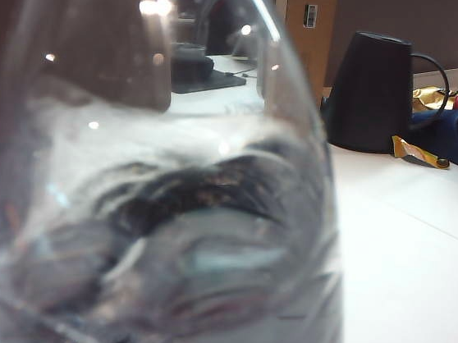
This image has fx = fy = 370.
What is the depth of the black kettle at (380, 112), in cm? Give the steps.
Physical size ≈ 17.2 cm
Edge pixels: (364, 151), (411, 43)
Apparent size = √((411 − 364)² + (151 − 43)²) = 118 px
Distance = focal length × physical size / apparent size = 370 × 17.2 / 118 = 53.9 cm
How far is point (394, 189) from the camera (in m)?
0.477
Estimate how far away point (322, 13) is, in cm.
49.3
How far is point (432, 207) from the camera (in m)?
0.441
